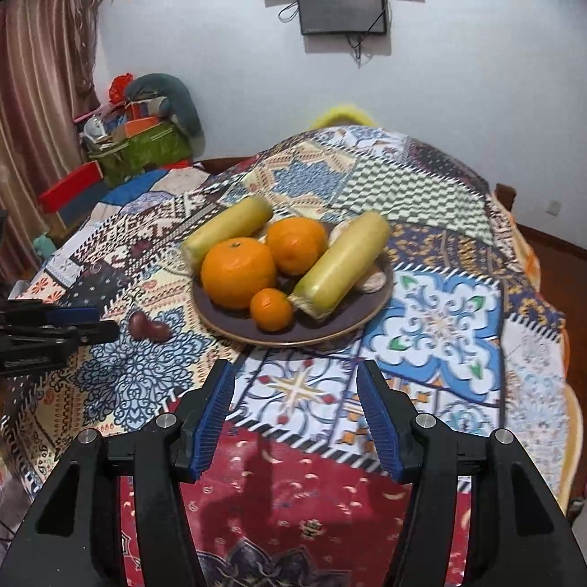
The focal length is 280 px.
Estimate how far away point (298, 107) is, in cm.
120.5
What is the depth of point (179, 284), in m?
0.27
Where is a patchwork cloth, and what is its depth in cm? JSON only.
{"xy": [295, 490], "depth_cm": 13.9}
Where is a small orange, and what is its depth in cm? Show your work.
Pixel: (270, 308)
Endpoints: (260, 290), (281, 329)
Span in the image = √((281 - 260)² + (329 - 290)²) = 44 px
Physical span ≈ 3.4 cm
Depth = focal length · physical span / span in the image = 280 · 3.4 / 44 = 21.6 cm
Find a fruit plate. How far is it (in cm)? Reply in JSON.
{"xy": [358, 308], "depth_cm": 22.2}
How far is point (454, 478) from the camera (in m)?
0.05
